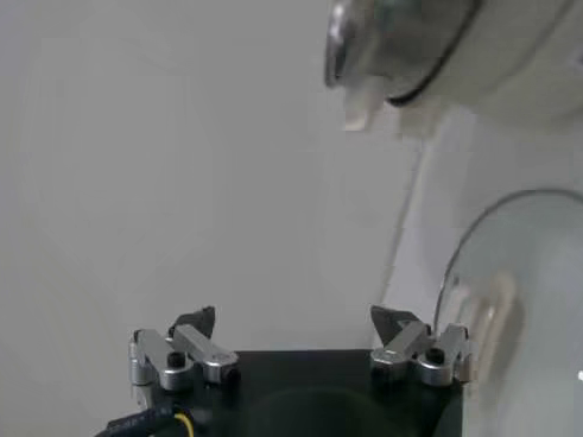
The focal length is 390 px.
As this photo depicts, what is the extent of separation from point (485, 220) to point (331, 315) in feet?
1.161

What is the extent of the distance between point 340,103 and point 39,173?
1.695 feet

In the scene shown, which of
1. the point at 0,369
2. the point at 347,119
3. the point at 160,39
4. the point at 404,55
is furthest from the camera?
the point at 0,369

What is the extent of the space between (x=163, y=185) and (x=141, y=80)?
17.3 cm

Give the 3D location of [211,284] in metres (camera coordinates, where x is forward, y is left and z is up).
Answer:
(0.691, 0.143, -0.118)

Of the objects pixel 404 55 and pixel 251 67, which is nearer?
pixel 404 55

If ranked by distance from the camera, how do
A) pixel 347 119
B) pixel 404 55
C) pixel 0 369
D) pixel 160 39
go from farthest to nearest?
pixel 0 369, pixel 160 39, pixel 347 119, pixel 404 55

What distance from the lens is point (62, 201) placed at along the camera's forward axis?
0.639m

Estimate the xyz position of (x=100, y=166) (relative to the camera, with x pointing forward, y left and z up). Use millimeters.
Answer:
(636, 320, 86)

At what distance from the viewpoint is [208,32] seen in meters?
0.618

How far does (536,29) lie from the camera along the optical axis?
0.898 ft

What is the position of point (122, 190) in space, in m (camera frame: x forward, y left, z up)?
(0.647, 0.286, 0.047)

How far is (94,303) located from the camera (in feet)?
2.208

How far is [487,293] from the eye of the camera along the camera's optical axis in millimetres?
430

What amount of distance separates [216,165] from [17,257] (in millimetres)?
381

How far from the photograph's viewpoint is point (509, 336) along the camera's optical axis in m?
0.386

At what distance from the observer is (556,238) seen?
0.353 meters

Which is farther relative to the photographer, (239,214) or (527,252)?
(239,214)

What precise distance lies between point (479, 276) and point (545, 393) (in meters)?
0.145

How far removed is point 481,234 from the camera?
0.464 meters

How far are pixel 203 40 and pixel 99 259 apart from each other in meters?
0.407

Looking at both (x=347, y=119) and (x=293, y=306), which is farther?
(x=293, y=306)

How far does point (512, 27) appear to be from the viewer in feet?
0.896
